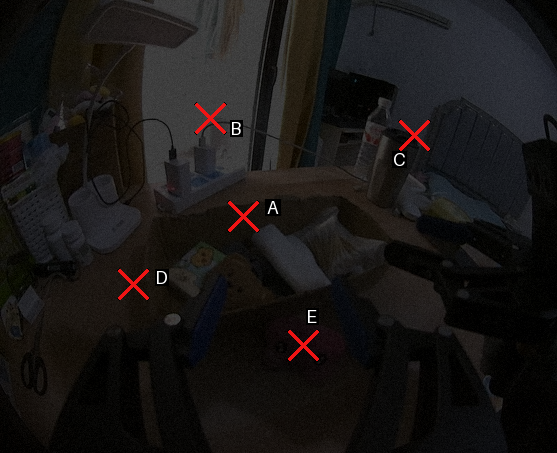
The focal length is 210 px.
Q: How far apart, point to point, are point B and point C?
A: about 1644 mm
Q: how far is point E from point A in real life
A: about 159 mm
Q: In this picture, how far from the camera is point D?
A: about 208 mm
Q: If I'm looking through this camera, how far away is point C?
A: about 349 mm
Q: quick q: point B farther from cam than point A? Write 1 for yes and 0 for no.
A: 1
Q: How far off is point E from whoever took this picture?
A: about 161 mm
